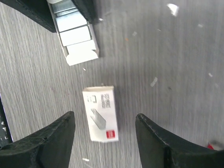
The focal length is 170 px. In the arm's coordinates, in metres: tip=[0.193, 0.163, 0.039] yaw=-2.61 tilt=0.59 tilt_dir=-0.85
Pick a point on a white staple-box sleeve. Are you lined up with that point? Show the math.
White staple-box sleeve: at (100, 114)
Spot straight below the gripper: (106, 110)
Offset right in the picture ≈ -0.006 m
Offset up in the picture ≈ -0.004 m
Picture right, in the arm's axes = (cos(yaw), sin(yaw)) = (cos(-2.61), sin(-2.61)) = (-0.862, -0.507)
Picture up, in the arm's axes = (-sin(yaw), cos(yaw)) = (0.507, -0.862)
Move = offset right × picture right + offset up × picture up = -0.006 × (-0.862, -0.507) + (-0.004) × (0.507, -0.862) = (0.003, 0.006) m
Target = tip + move = (0.193, 0.163) + (0.003, 0.006) = (0.196, 0.169) m
Length of the move = √(0.003² + 0.006²) = 0.007 m
Lined up (within 0.02 m)? 0.007 < 0.02, so yes
